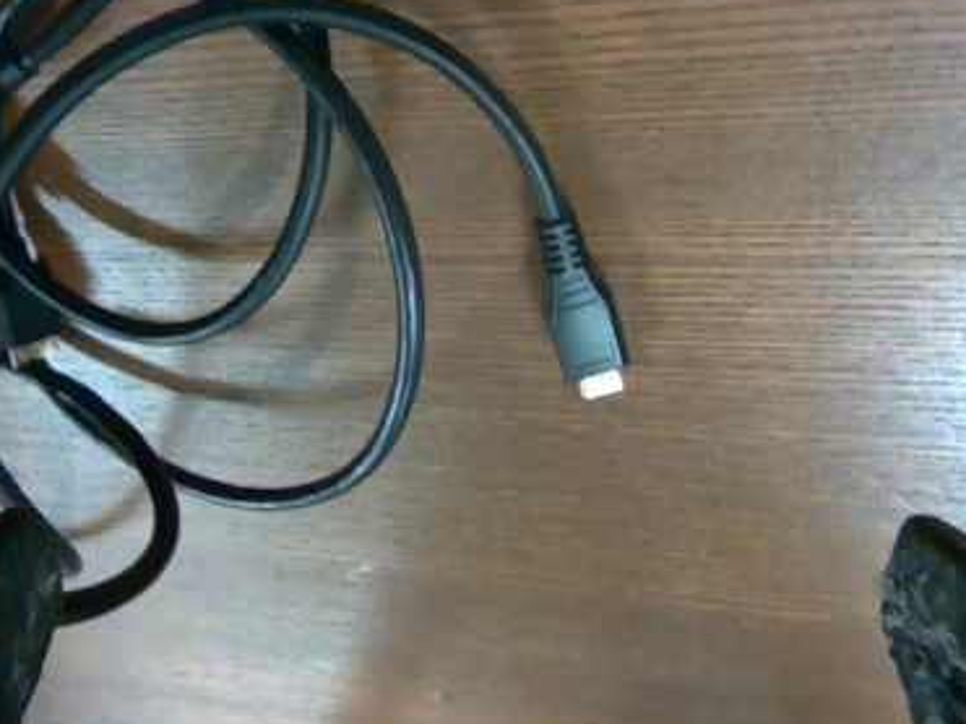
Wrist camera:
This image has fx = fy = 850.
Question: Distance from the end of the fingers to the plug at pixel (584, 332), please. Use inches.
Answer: The straight-line distance between the gripper tips and the plug at pixel (584, 332) is 3.7 inches.

